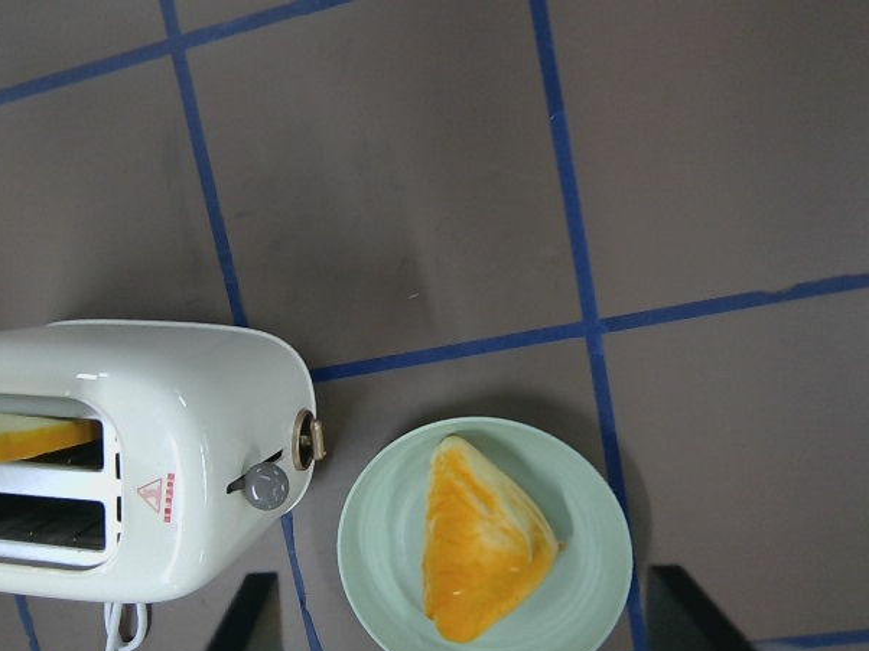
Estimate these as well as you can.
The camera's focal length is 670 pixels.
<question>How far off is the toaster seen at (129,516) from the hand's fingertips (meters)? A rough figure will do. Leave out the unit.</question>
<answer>0.23</answer>
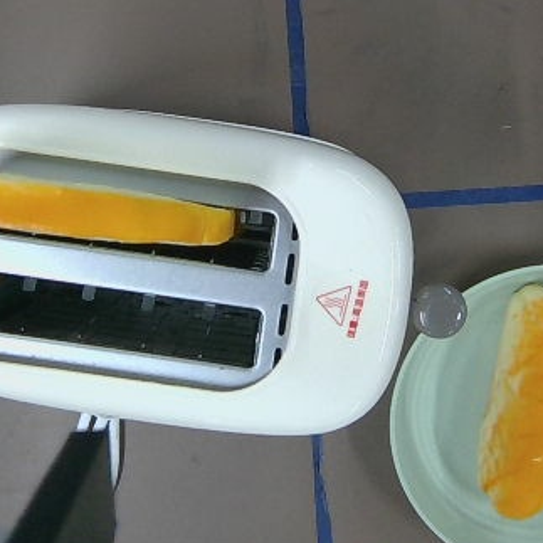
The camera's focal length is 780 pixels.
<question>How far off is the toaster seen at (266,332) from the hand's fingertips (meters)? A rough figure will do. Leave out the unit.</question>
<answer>0.17</answer>
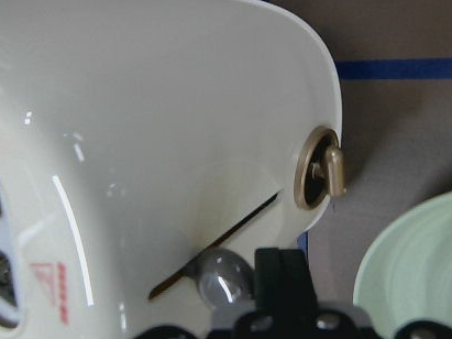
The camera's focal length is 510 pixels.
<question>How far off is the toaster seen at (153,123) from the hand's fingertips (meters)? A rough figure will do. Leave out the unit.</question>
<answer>0.06</answer>
